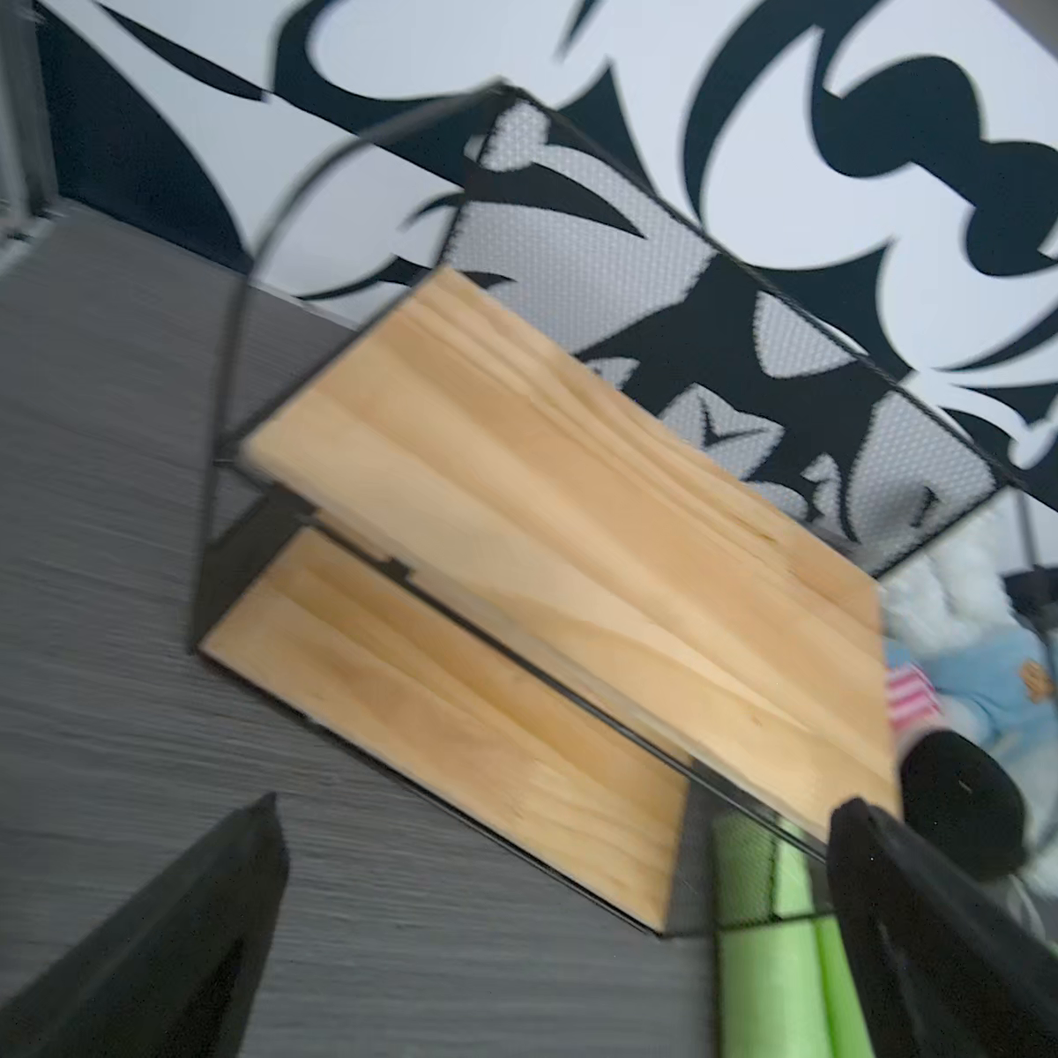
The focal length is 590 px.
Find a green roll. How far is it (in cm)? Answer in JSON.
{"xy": [772, 1016], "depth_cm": 30.6}
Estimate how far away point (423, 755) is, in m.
0.320
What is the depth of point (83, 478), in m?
0.330
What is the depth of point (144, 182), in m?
0.434
